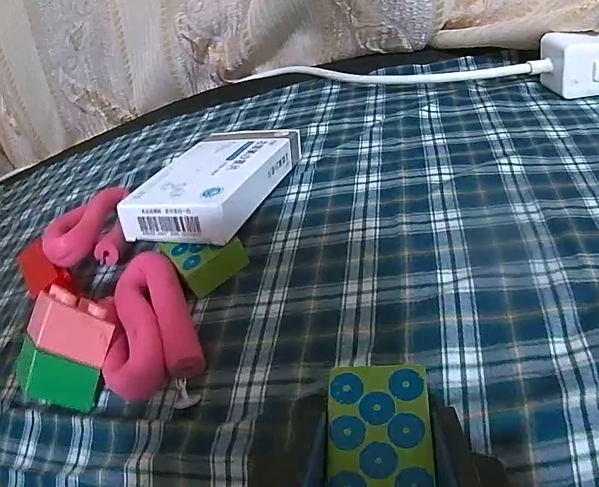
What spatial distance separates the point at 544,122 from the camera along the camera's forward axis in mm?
234

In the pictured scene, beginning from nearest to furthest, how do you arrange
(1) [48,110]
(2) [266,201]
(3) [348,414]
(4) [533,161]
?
(3) [348,414]
(4) [533,161]
(2) [266,201]
(1) [48,110]

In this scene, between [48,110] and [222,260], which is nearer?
[222,260]

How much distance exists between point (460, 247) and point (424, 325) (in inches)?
1.72

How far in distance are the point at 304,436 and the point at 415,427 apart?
3.0 centimetres

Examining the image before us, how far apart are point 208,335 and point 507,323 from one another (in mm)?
119

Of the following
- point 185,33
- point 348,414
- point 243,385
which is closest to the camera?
point 348,414

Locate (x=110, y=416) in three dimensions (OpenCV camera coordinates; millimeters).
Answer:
(-82, 67, 159)

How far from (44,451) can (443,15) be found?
0.38 m

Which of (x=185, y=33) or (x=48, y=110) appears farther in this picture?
(x=48, y=110)

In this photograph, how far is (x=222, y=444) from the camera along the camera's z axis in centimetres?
13.5

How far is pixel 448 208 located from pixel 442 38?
21.1 cm

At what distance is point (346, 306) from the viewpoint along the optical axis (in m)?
0.17

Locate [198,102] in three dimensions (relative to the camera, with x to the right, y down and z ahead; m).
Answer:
(-0.106, -0.144, 0.421)

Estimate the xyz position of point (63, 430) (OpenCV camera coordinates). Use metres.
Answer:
(-0.109, 0.076, 0.161)

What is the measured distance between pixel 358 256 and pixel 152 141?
0.28m

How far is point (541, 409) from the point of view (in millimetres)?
110

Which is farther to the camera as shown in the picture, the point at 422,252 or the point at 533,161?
the point at 533,161

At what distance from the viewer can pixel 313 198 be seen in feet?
0.76

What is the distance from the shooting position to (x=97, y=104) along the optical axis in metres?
0.46

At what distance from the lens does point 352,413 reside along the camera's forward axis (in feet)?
0.36

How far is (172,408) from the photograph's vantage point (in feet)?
0.51

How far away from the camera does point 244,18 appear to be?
0.36 meters
